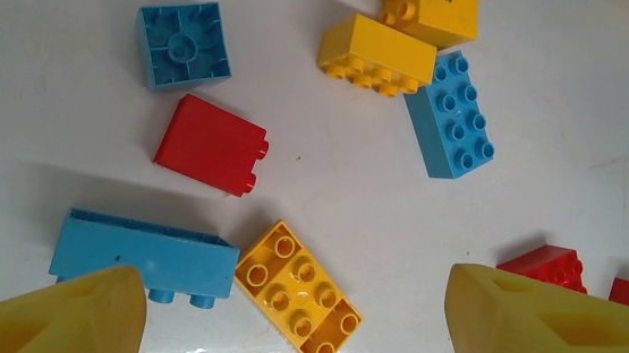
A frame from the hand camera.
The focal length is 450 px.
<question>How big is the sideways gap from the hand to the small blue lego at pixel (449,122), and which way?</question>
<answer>3.3 inches right.</answer>
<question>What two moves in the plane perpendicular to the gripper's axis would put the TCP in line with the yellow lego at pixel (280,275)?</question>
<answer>0.2 inches left, 2.8 inches down.</answer>
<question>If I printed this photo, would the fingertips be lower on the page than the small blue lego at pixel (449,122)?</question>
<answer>Yes.</answer>
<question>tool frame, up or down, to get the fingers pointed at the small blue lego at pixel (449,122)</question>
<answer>Down.</answer>
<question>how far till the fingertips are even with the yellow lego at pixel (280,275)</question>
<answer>Roughly 2.9 inches.</answer>
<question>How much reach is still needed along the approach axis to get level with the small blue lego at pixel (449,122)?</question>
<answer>Roughly 5.6 inches.</answer>
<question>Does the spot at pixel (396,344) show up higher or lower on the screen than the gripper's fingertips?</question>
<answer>Lower.</answer>
